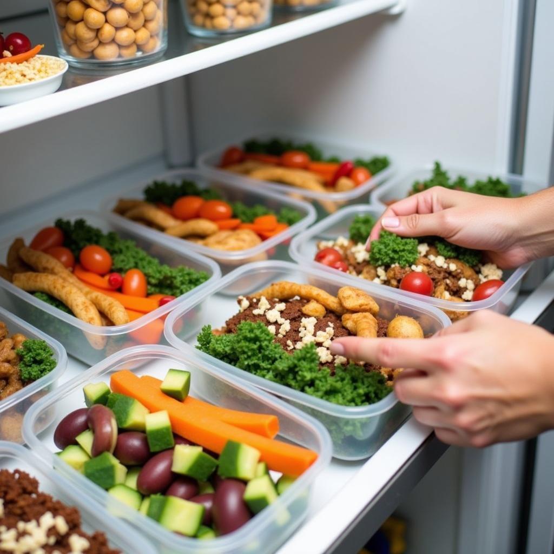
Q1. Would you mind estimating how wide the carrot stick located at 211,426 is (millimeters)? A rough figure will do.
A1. about 17 mm

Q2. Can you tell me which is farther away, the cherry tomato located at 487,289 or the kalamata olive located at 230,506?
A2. the cherry tomato

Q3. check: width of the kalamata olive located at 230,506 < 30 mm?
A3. yes

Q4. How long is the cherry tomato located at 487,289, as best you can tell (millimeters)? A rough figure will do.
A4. about 25 mm

